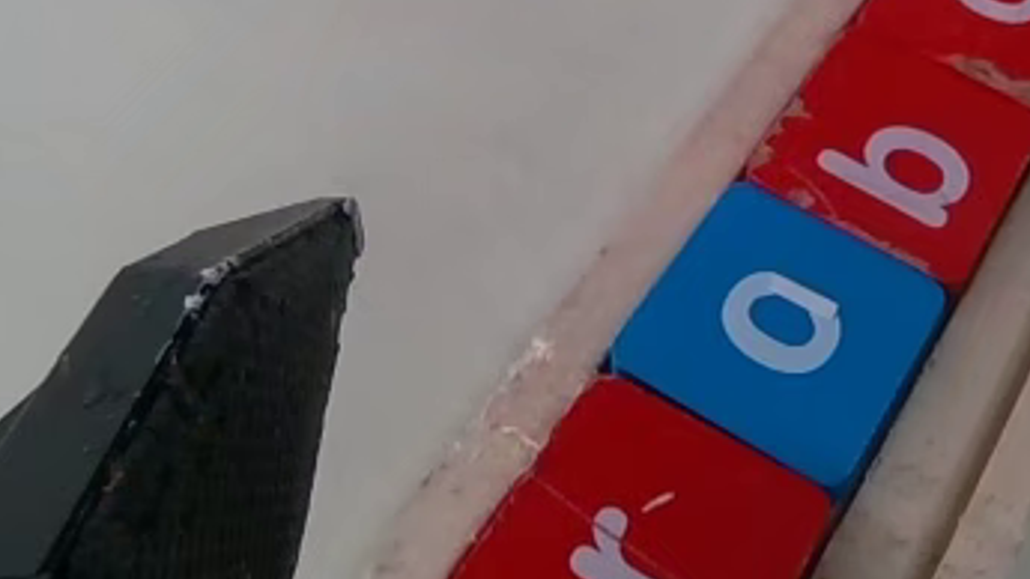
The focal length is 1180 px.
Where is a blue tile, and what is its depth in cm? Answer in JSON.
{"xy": [780, 329], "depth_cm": 14.4}
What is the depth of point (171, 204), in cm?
16.3
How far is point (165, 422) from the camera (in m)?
0.07
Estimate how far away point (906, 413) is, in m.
0.14
